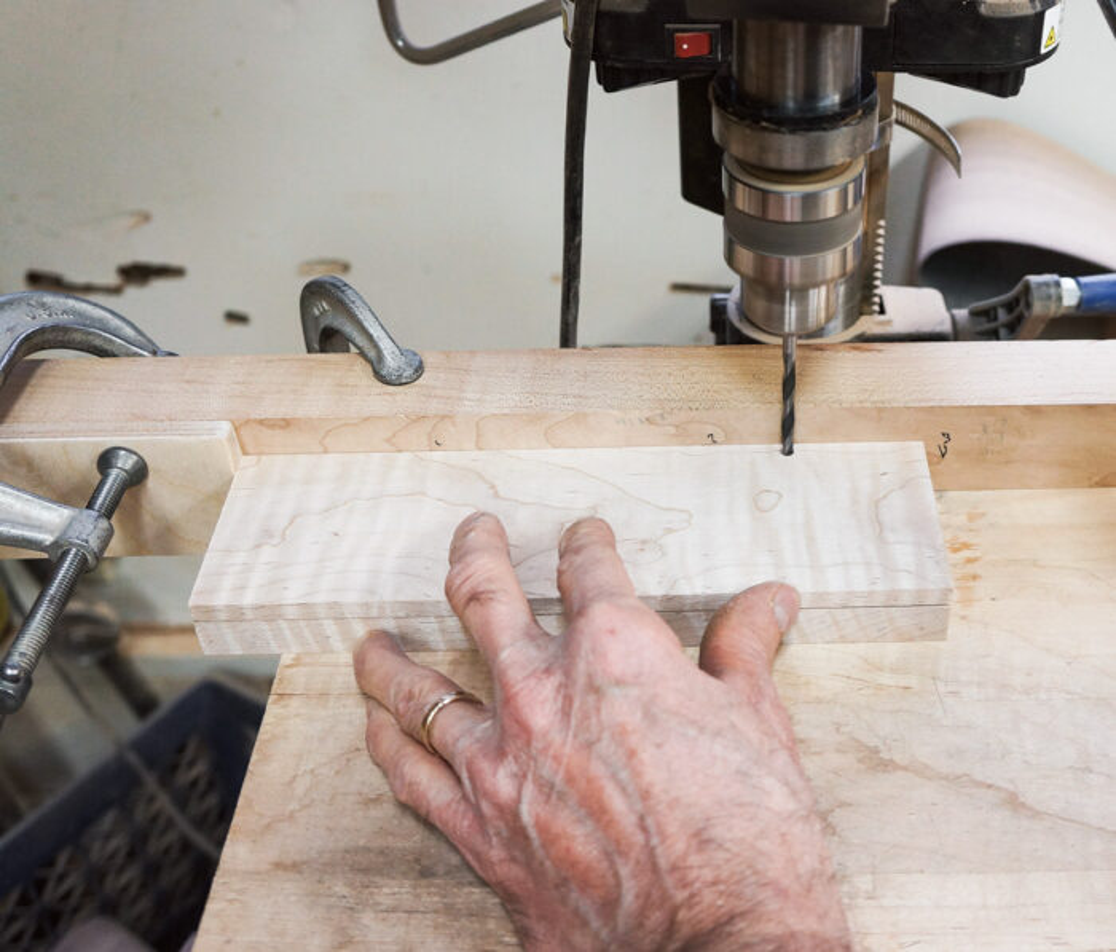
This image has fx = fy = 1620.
Looking through the camera, the drill press at (794, 179) is about 18.7 in away.
The twist drill bit at (788, 391) has a depth from the camera of 21.3 in.
In camera coordinates, point (219, 372) has a depth of 23.1 in.
The metal clamp at (354, 329) has a depth from the camera of 23.0 in.
